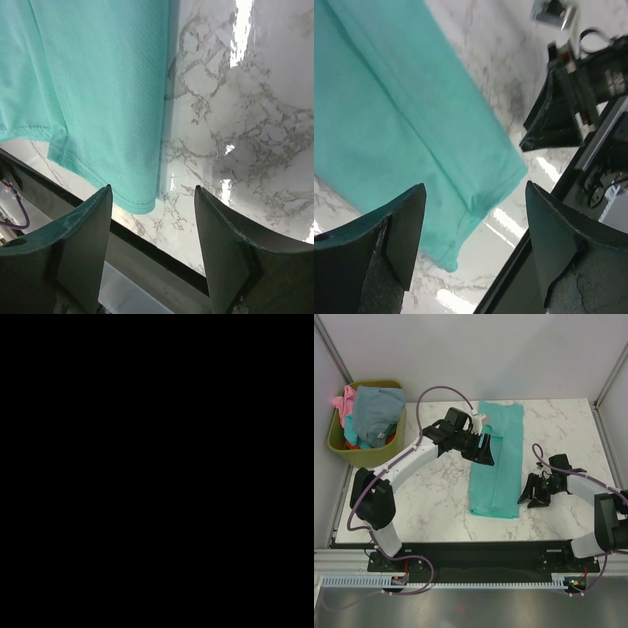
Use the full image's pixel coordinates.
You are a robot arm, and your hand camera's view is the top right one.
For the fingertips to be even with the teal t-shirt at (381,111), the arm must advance 143 millimetres.
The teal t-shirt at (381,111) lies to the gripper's left.
